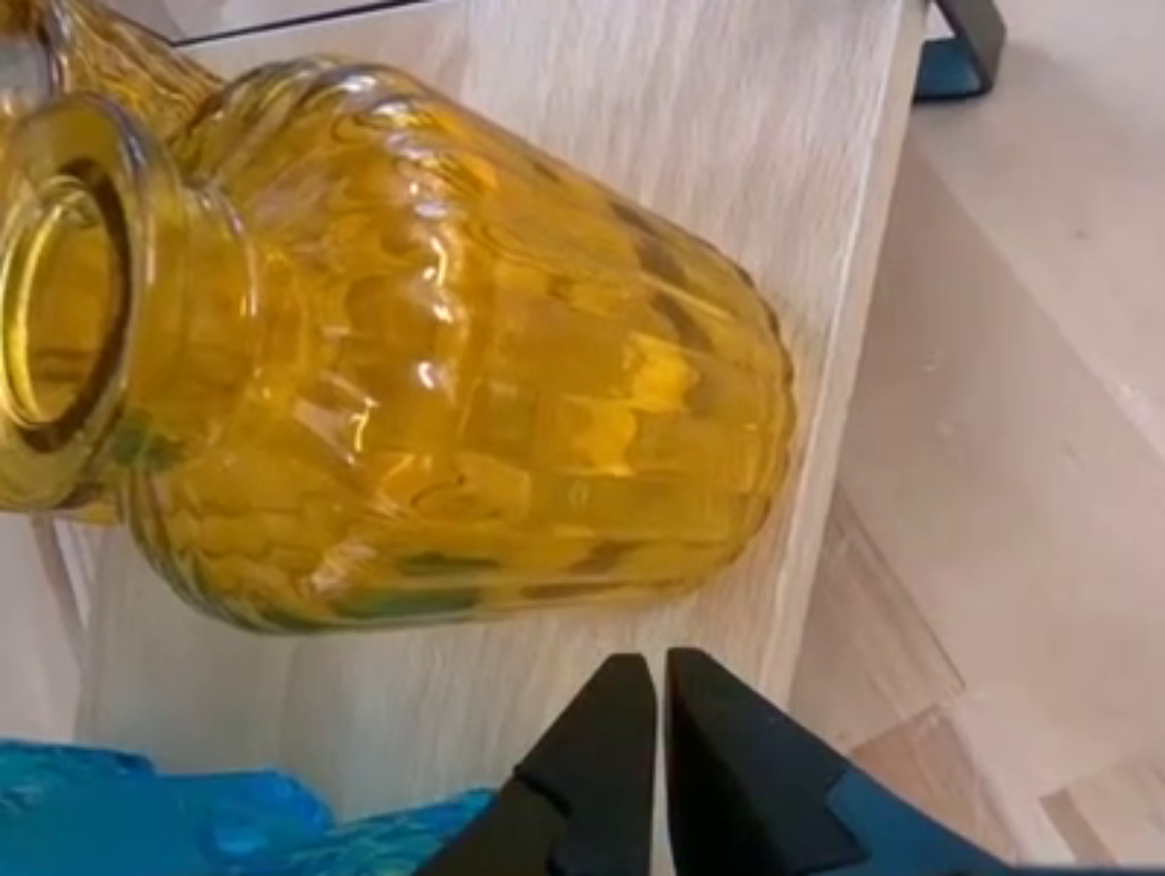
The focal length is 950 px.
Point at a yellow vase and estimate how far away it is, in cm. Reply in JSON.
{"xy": [411, 379], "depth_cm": 8.1}
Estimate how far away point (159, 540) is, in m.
0.089
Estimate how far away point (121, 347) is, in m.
0.073
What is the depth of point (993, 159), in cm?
17.0
